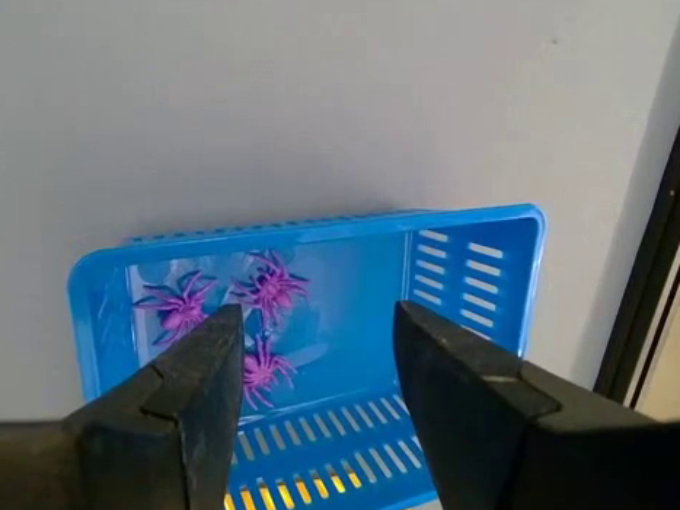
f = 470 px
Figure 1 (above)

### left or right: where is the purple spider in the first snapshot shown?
Left.

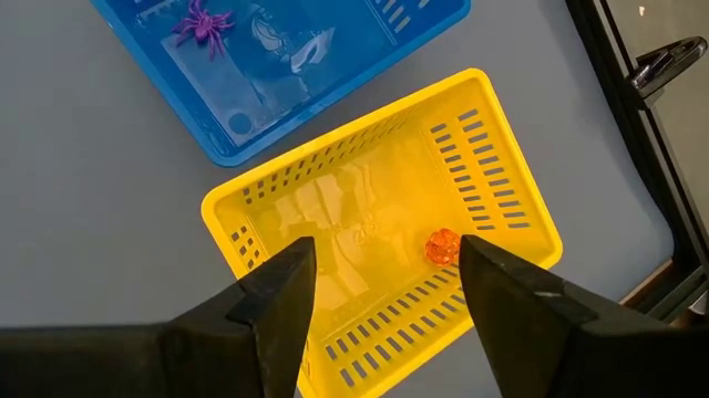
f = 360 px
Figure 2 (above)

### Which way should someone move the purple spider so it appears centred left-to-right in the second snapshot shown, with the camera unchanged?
Right.

